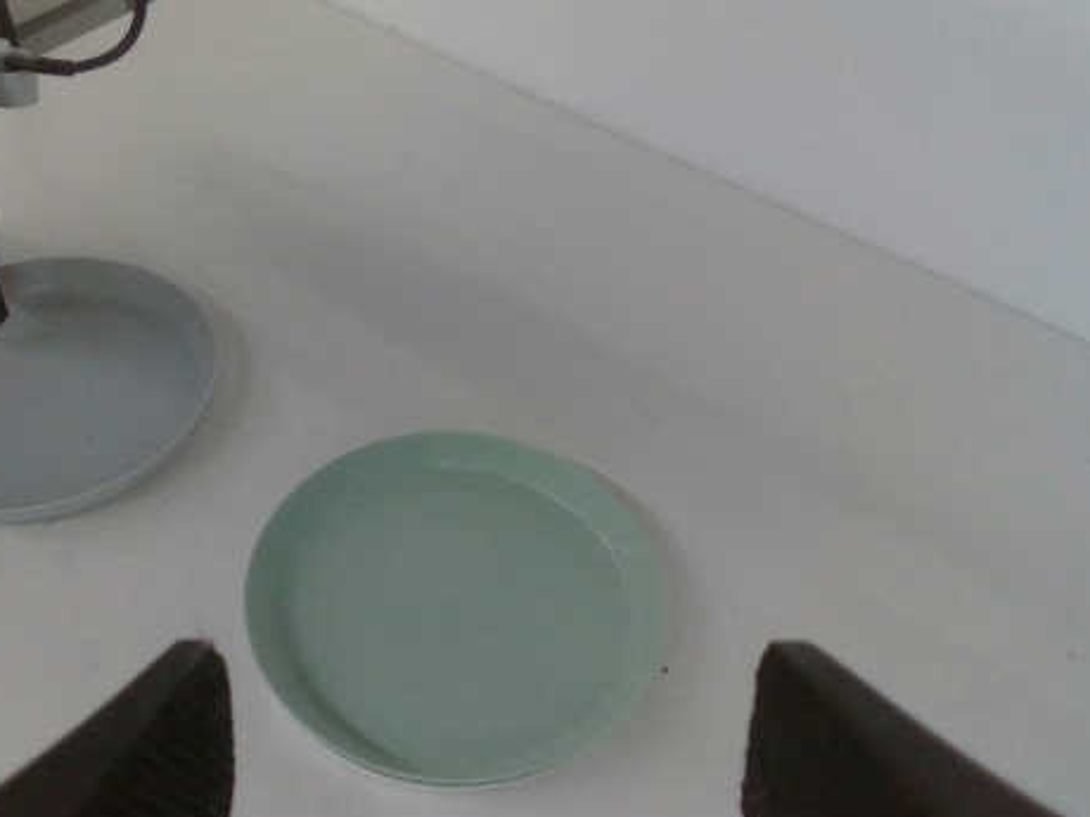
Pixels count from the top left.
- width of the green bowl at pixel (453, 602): 19 cm
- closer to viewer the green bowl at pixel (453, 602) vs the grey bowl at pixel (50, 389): the green bowl
